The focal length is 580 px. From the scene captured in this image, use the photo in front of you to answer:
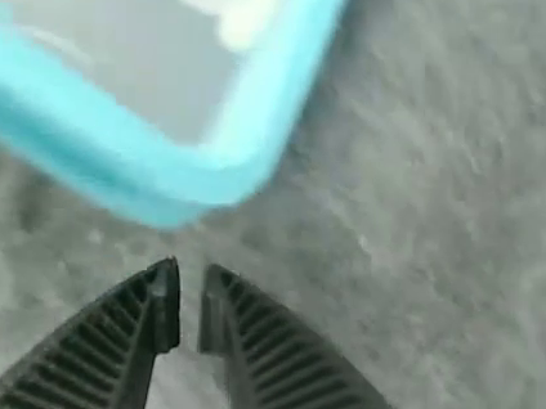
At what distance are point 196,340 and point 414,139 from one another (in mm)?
96

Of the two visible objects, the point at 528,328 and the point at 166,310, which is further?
the point at 528,328

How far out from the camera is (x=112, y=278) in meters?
0.173

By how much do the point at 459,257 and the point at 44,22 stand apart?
5.84 inches

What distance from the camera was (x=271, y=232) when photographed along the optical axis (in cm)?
18.4

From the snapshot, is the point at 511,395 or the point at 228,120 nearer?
the point at 228,120

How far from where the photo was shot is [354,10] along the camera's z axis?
0.194 metres

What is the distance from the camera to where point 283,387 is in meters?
0.093

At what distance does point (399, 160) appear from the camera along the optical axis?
0.637 feet

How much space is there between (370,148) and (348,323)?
0.187 feet

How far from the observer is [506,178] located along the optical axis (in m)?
0.203

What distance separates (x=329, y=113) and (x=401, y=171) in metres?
0.031

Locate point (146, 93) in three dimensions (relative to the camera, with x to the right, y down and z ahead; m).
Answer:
(-0.036, -0.032, 0.164)

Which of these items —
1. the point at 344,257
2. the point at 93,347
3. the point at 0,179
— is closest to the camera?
the point at 93,347

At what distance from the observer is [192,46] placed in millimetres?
168

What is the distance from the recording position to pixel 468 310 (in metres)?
0.196

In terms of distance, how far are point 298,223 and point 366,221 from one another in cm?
2.3

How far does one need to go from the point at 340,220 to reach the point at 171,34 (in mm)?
78

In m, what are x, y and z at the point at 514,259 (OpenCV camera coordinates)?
(0.080, 0.018, 0.201)

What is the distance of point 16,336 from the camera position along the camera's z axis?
0.164 metres

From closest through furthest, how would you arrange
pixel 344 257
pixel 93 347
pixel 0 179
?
pixel 93 347 → pixel 0 179 → pixel 344 257

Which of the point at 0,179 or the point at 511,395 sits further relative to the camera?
the point at 511,395

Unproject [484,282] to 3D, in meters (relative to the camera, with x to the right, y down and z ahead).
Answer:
(0.069, 0.026, 0.198)
